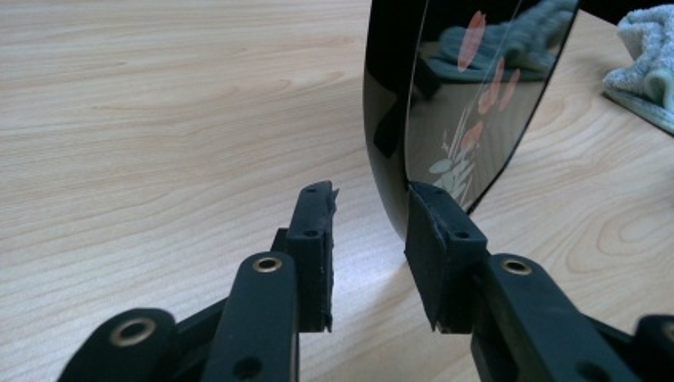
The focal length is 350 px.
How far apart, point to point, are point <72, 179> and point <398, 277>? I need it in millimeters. 184
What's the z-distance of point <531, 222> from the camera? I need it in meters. 0.209
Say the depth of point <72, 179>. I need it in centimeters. 18.8
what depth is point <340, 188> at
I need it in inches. 8.2
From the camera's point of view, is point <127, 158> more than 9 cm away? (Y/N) Y
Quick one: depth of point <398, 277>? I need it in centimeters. 17.2
